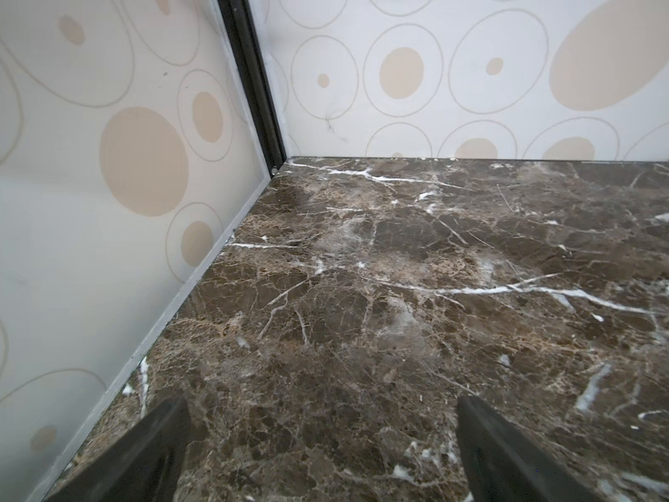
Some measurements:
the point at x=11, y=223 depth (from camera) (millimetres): 196
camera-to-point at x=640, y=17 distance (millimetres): 311
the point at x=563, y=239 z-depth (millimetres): 282
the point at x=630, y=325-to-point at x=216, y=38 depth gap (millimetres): 151
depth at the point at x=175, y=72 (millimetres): 316
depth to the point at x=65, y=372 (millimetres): 232
